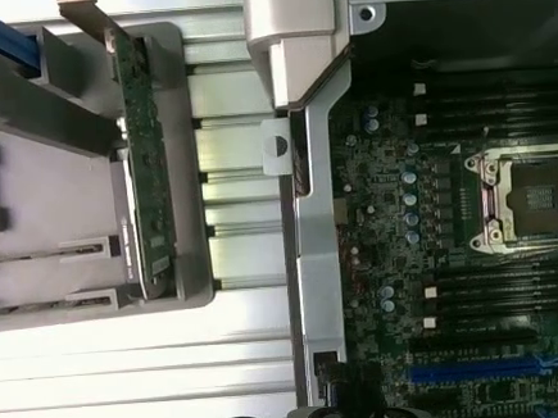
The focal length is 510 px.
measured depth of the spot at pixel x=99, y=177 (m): 0.38
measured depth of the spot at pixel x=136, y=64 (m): 0.32
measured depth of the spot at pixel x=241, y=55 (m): 0.38
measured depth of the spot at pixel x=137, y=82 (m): 0.32
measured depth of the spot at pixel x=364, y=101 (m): 0.35
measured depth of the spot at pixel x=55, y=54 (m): 0.35
